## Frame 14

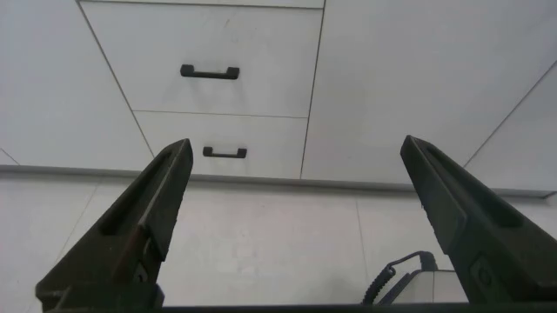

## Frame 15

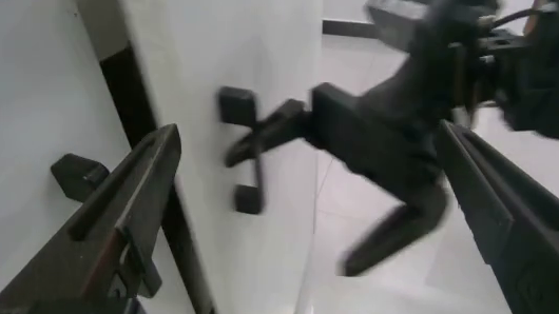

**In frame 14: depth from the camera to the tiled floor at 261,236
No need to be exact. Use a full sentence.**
The camera sees the tiled floor at 261,236 at a depth of 772 mm.

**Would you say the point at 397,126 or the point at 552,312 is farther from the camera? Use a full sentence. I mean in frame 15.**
Looking at the point at 397,126 and the point at 552,312, the one further back is the point at 397,126.

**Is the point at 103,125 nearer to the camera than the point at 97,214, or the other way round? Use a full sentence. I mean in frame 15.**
Between the point at 97,214 and the point at 103,125, the one that comes first in depth is the point at 97,214.

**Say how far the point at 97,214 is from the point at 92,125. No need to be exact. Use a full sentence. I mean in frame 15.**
Going straight from the point at 97,214 to the point at 92,125 covers 119 mm.

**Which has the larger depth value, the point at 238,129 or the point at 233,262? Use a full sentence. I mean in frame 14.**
From the camera's viewpoint, the farther of the point at 238,129 and the point at 233,262 is the point at 233,262.

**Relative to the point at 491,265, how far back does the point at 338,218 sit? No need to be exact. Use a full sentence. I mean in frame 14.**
The camera's distance to the point at 338,218 is greater than its distance to the point at 491,265 by 734 mm.

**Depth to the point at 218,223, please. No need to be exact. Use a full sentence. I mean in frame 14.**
The range from the camera to the point at 218,223 is 789 mm.

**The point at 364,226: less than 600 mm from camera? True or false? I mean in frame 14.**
False.

